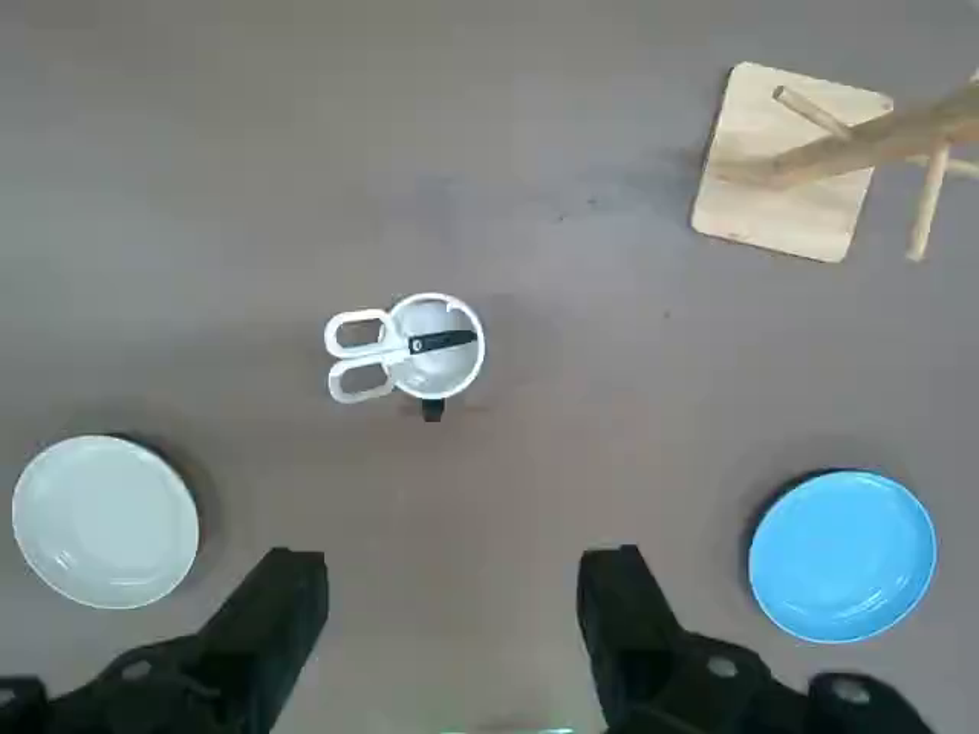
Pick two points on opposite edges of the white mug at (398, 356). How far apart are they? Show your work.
True size: about 13.0 cm
Opposite edges: (334, 356), (484, 356)
Size in the image = 484 - 334 = 150 px
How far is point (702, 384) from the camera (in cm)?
61.8
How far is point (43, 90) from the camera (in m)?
0.574
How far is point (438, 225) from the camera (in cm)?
59.2
